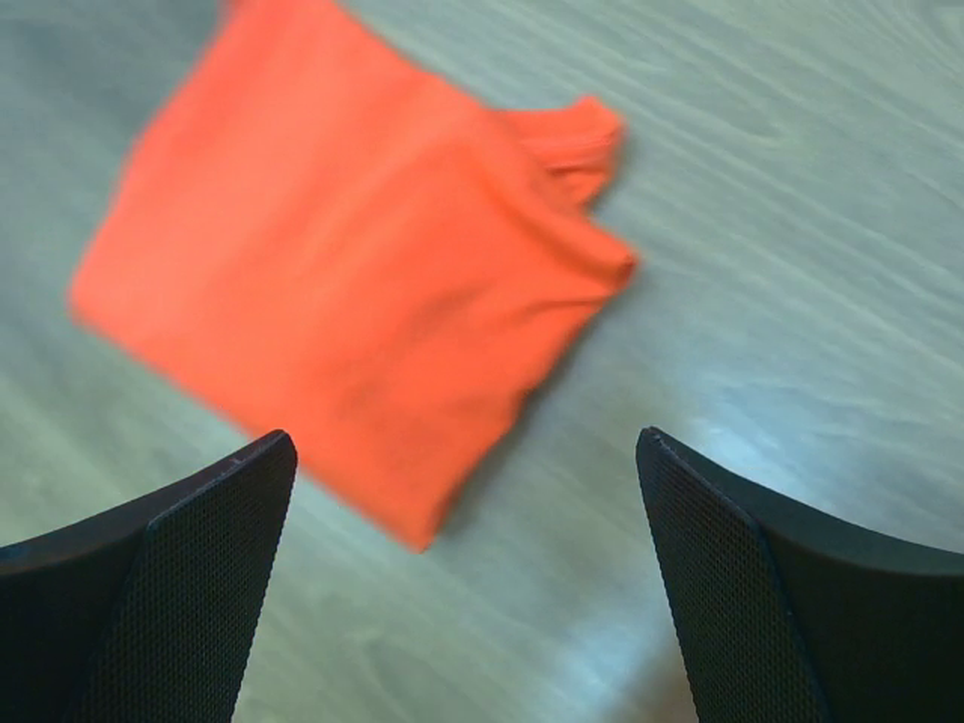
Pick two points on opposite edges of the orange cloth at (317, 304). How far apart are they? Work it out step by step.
Actual size ≈ 19.0 cm
Endpoints: (237, 422), (463, 93)
Apparent size = √((463 - 237)² + (422 - 93)²) = 399 px
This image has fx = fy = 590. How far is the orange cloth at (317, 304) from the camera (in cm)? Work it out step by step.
Distance = focal length × actual size / apparent size = 590 × 19.0 / 399 = 28.1 cm
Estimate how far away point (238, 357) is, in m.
0.287
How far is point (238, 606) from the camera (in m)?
0.116
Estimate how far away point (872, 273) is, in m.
0.248
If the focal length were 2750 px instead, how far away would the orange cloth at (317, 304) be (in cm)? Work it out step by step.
Distance = focal length × actual size / apparent size = 2750 × 19.0 / 399 = 131.0 cm
